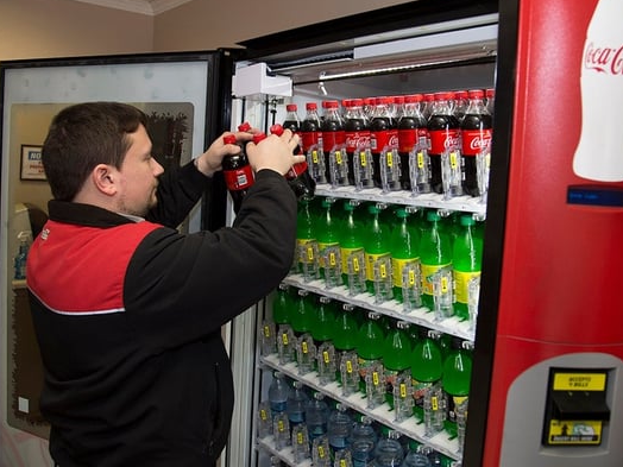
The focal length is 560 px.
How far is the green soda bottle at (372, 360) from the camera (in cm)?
208.6
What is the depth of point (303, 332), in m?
2.31
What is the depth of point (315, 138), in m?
2.05
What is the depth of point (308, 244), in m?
2.18
